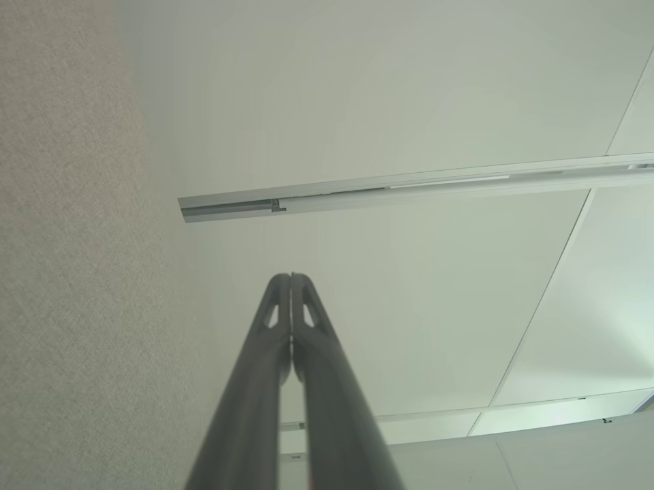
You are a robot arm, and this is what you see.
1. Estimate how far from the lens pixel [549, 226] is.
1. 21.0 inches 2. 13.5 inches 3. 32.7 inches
3
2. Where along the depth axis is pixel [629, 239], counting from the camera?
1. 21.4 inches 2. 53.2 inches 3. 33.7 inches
3
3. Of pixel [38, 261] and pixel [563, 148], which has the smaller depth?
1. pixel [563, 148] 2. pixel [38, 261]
2
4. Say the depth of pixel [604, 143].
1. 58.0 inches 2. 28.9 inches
2
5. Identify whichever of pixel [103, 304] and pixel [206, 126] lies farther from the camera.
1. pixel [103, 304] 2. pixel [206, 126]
2
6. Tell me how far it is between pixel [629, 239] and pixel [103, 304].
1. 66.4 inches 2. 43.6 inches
2
